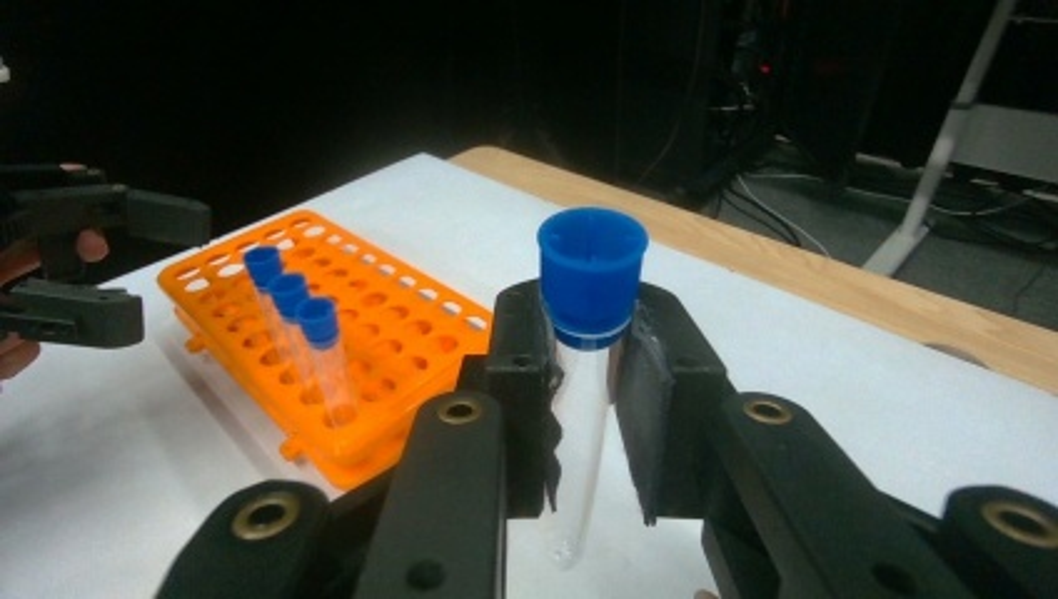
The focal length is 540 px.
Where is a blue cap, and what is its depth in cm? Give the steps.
Position in the image: (590, 238)
Edges: (592, 208), (592, 345)
Size in pixels = 345 - 208 = 137 px
Real size: about 2.0 cm
Depth = focal length * real size / size in pixels = 540 * 2.0 / 137 = 7.9 cm
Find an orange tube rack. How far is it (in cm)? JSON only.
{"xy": [412, 325], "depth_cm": 32.6}
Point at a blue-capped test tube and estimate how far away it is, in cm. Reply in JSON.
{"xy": [318, 315], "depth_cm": 22.5}
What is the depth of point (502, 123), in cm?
166.6
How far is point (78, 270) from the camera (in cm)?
27.7
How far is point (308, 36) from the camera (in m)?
1.111
